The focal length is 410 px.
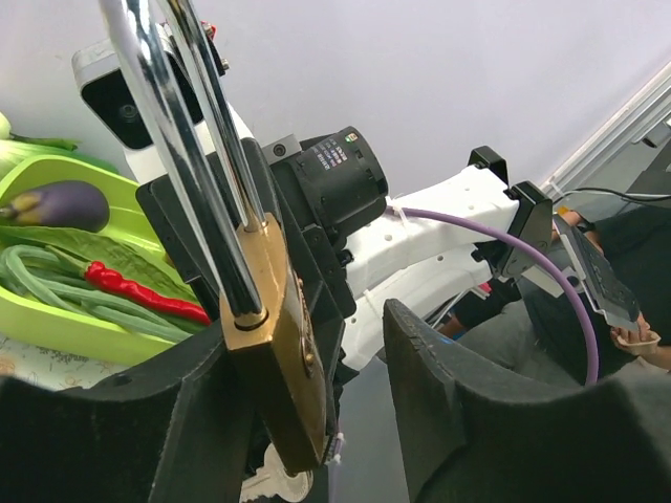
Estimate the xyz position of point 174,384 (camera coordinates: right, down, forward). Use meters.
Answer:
(-0.026, 0.022, 0.071)

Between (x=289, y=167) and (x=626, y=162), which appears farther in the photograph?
(x=626, y=162)

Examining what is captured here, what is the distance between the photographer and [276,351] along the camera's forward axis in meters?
0.090

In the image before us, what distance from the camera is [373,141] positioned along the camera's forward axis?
667 mm

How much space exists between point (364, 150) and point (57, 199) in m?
0.391

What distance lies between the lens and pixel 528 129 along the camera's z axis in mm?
672

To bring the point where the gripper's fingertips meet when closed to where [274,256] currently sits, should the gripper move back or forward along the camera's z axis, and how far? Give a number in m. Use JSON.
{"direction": "back", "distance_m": 0.042}

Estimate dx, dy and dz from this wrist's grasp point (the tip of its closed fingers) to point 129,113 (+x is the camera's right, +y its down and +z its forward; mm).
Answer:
(-86, -80, 30)

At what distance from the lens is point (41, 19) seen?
55.3cm

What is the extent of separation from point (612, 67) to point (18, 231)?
2.737 ft

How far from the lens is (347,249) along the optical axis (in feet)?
1.088

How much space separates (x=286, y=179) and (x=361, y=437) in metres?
0.521

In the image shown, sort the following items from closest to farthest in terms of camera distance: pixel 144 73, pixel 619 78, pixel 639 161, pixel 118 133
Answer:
1. pixel 144 73
2. pixel 118 133
3. pixel 619 78
4. pixel 639 161

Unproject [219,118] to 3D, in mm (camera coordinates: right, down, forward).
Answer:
(-25, -32, 95)

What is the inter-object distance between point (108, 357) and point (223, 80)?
0.413 m

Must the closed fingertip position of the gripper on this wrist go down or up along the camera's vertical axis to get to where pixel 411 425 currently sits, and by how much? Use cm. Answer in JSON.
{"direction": "down", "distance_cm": 2.3}

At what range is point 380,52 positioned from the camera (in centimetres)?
59.7

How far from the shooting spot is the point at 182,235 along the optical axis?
6.92 inches

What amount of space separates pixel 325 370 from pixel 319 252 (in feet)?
0.207

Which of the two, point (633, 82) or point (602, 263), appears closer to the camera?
point (633, 82)

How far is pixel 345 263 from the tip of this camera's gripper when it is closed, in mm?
175

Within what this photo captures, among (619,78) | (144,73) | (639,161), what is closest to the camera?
(144,73)

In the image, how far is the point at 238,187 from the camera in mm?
105

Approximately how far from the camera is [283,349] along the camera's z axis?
9.4cm

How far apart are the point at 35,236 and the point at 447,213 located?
42.7cm

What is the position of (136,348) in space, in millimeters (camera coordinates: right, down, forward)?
(-197, 96, 423)

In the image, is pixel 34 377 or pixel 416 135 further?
pixel 416 135
